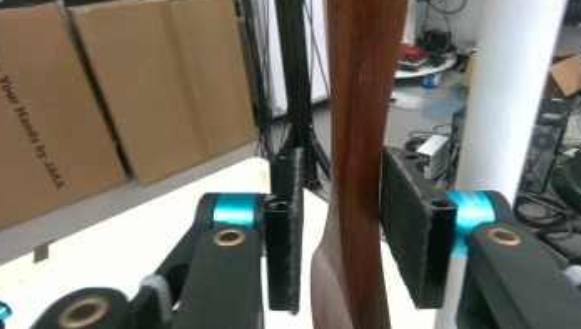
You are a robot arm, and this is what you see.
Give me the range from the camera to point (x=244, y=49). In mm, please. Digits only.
2120
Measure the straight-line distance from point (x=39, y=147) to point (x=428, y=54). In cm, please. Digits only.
274.6
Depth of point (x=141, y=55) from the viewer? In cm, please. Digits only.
175.1
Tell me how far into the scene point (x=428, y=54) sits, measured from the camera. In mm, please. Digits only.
2956
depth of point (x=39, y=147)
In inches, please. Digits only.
67.7
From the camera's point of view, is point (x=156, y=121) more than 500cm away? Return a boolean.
false
